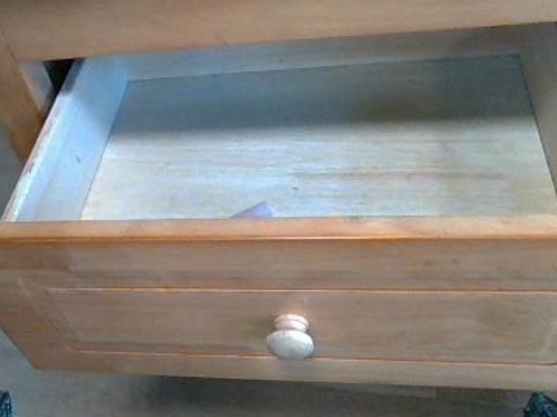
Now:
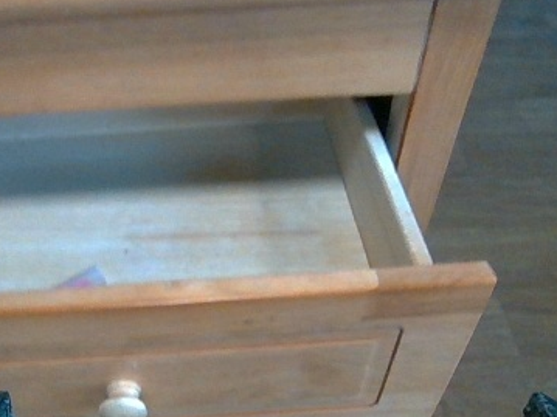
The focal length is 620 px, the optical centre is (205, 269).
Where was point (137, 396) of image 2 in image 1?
[304, 330]
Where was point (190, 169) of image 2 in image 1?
[364, 106]
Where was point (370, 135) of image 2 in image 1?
out of view
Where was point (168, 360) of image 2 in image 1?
[339, 296]
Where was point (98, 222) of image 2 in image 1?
[268, 158]
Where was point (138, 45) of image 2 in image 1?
out of view
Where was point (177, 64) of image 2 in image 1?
out of view
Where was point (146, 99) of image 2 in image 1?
[329, 30]
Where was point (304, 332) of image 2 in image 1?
[489, 278]
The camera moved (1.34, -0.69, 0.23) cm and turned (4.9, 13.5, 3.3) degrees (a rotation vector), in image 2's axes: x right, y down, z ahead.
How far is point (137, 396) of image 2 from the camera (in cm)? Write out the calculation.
Same point in image 1: (304, 330)
Lens distortion: small
With the camera's turn undone = (304, 330) rotated by (-4.9, -13.5, -3.3) degrees = (162, 382)
Shift in x = 162 - 137 = 25 px
Pixels from centre = 162 - 205 = -43 px
Depth = (focal length × move right - pixels from centre × move ahead) / shift = (620 × 1.34 - (-43) × 0.23) / 25 = (830.8 - (-9.89)) / 25 = 840.69 / 25 = 33.6 cm
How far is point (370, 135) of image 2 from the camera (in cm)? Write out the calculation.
Same point in image 1: out of view, so can't triangulate
Estimated depth ≈ 41.3 cm
